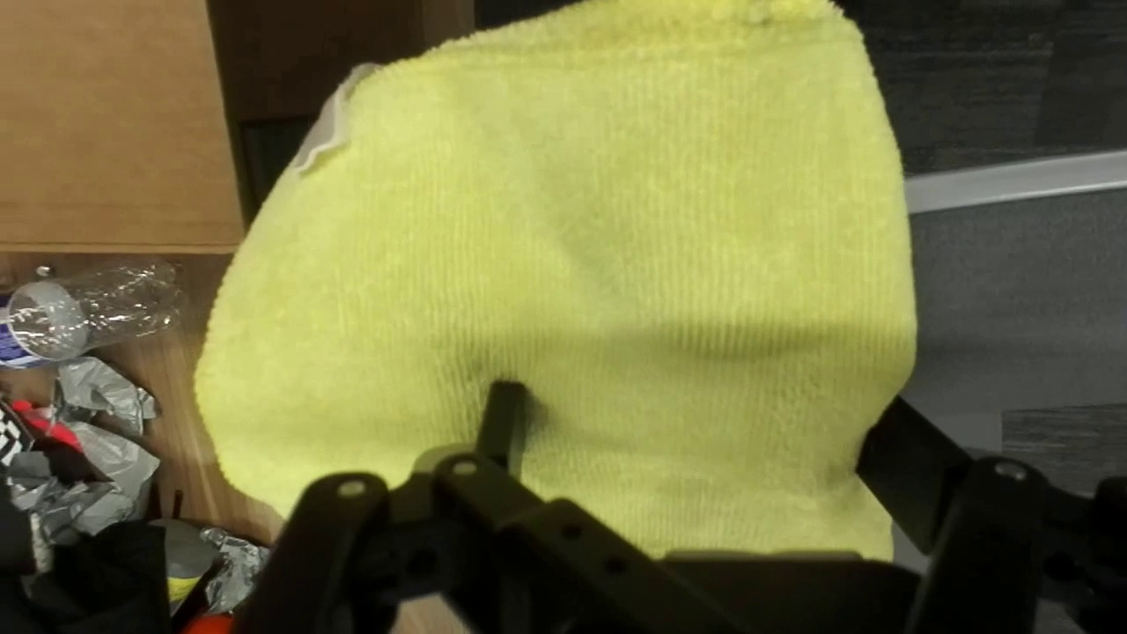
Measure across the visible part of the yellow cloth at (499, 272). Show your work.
Physical span ≈ 15.5 cm
Edge pixels: (231, 268), (911, 279)
Span in the image = √((911 - 231)² + (279 - 268)²) = 680 px
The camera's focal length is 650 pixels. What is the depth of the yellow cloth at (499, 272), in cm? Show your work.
Distance from the camera = focal length · physical span / span in the image = 650 · 15.5 / 680 = 14.8 cm
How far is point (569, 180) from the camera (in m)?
0.136
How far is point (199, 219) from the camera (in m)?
0.241
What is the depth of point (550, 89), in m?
0.134
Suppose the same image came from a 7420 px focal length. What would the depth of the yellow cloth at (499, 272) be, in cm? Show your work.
Distance from the camera = focal length · physical span / span in the image = 7420 · 15.5 / 680 = 169.1 cm
